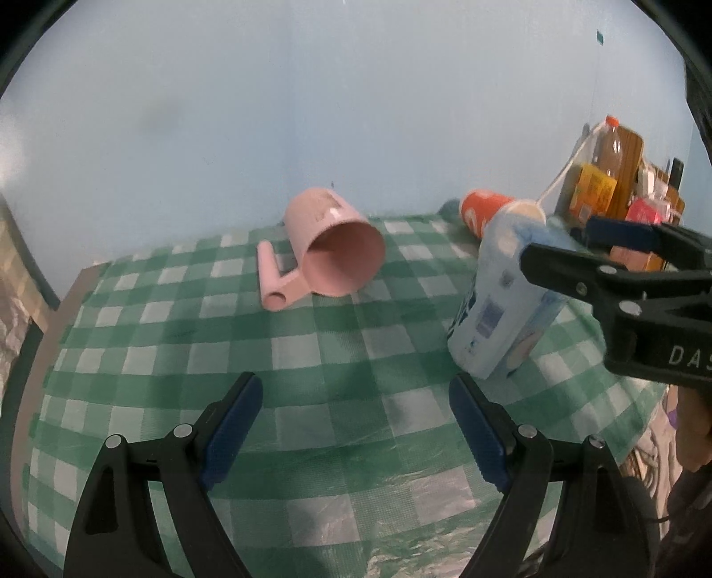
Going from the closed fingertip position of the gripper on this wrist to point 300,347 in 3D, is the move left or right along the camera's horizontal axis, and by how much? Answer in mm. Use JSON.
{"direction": "left", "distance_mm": 39}

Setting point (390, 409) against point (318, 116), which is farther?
point (318, 116)

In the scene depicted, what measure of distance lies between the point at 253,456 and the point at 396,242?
26.6cm

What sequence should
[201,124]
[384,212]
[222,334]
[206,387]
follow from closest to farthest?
[206,387] → [222,334] → [201,124] → [384,212]

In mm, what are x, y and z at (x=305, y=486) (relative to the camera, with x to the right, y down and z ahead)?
(-27, 105, 127)

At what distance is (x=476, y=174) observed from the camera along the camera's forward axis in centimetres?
36.1

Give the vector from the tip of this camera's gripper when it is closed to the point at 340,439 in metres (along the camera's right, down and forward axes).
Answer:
(-0.007, 0.050, 0.020)

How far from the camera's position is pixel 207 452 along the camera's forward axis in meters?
0.06

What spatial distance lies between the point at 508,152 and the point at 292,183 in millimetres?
342

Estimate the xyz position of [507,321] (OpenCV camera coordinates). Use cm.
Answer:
(9.2, 1.3, 14.4)

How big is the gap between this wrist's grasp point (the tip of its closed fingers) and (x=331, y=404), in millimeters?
52

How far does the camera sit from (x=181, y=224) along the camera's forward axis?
0.987ft

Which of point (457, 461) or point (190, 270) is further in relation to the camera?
point (190, 270)

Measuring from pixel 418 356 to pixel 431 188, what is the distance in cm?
27.2

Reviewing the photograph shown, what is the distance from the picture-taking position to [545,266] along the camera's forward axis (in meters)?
0.09

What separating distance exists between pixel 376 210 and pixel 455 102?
196 mm

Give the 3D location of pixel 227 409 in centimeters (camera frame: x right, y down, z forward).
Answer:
(-4.2, 3.7, 8.0)

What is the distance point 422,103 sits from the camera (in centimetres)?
27.2

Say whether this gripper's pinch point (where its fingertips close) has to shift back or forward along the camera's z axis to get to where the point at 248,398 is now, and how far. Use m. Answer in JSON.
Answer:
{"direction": "back", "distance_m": 0.037}

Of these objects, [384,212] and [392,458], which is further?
[384,212]

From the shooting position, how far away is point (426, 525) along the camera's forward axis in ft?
0.36

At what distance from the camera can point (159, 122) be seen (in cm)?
20.4

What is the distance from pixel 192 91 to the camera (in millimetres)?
195

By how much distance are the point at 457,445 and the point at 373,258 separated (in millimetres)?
168

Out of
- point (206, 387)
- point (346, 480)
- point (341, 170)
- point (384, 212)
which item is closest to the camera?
point (346, 480)

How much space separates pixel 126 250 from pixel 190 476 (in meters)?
0.40

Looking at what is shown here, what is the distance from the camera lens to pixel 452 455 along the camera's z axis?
0.14 meters
